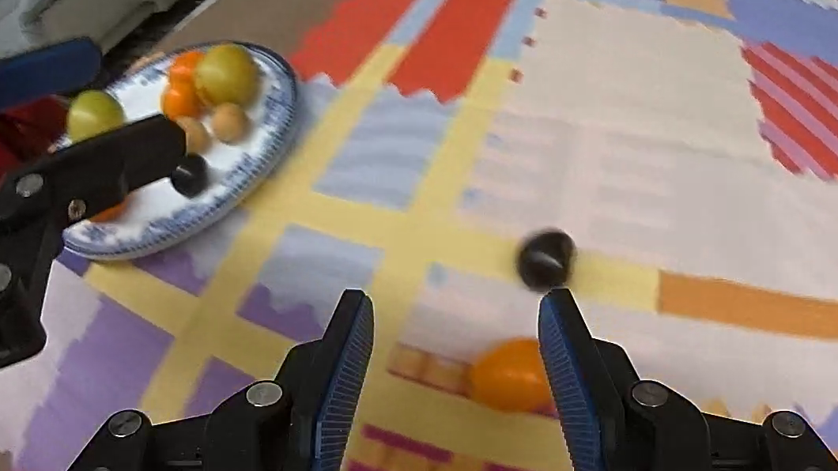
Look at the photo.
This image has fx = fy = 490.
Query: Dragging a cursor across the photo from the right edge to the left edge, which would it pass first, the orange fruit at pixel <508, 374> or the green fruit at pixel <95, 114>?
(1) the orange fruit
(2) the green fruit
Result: 1
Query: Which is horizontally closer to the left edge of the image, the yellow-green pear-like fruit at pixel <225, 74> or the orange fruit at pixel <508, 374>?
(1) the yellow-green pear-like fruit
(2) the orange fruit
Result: 1
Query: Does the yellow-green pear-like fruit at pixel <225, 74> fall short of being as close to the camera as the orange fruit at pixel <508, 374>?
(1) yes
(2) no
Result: 1
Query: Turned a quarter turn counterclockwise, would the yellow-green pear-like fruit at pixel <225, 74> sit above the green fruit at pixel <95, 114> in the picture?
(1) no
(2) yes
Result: 2
